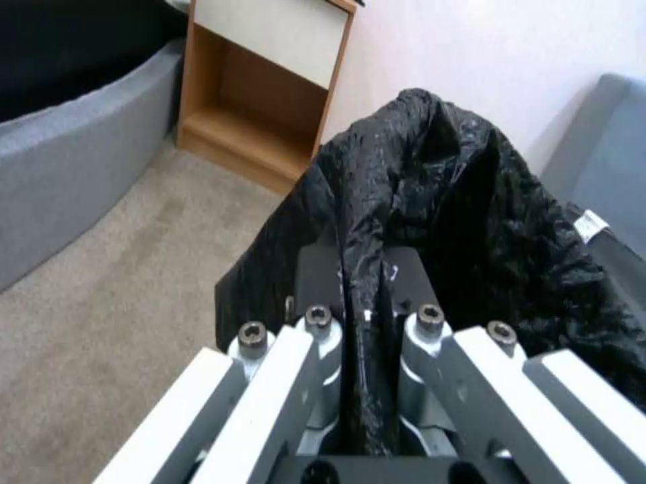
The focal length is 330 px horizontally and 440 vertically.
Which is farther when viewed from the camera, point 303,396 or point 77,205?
point 77,205

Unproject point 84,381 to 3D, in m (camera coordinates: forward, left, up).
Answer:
(0.468, 0.344, -0.152)

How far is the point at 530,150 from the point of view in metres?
1.177

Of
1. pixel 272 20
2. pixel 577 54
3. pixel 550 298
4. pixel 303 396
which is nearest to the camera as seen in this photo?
pixel 303 396

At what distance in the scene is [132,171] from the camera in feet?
2.475

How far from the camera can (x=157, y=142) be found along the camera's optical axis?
2.854ft

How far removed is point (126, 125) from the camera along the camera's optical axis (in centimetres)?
67.6

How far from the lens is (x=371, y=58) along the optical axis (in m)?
1.116

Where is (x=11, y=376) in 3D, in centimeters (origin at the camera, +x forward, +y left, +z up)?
(43.9, 42.1, -13.7)

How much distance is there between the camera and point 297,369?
0.239 ft

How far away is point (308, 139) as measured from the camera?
1.155m

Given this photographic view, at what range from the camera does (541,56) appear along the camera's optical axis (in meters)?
1.068

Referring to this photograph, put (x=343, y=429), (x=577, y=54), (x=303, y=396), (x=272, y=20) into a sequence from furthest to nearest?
(x=577, y=54)
(x=272, y=20)
(x=343, y=429)
(x=303, y=396)

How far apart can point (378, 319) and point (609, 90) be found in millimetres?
1319

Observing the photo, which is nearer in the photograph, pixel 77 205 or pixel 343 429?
pixel 343 429

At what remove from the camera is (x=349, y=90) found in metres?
1.159

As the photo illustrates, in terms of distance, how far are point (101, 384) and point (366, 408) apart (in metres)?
0.525

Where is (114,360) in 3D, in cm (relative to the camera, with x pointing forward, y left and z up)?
(50.2, 32.2, -13.8)

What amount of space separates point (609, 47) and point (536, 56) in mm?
215

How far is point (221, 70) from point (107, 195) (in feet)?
1.893

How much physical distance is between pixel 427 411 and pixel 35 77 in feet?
2.131

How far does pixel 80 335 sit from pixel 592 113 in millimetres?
1430

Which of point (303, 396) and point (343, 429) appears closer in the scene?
point (303, 396)
